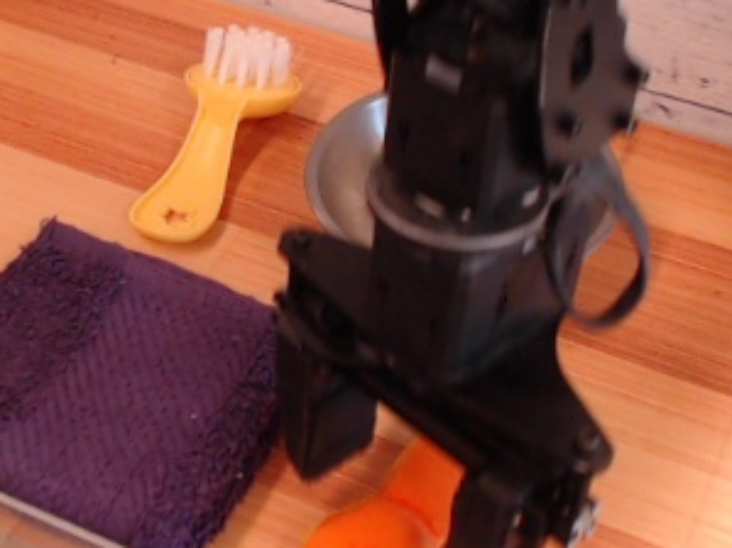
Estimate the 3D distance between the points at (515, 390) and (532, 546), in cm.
5.4
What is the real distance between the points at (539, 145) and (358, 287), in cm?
8.0
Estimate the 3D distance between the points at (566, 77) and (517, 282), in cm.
6.3
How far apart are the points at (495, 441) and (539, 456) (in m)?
0.015
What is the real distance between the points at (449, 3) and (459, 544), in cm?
12.7
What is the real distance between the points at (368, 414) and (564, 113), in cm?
13.7
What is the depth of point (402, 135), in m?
0.312
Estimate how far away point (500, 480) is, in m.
0.337
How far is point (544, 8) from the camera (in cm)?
27.1
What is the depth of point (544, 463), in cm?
33.7
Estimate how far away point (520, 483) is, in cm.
33.6
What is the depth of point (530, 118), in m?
0.301
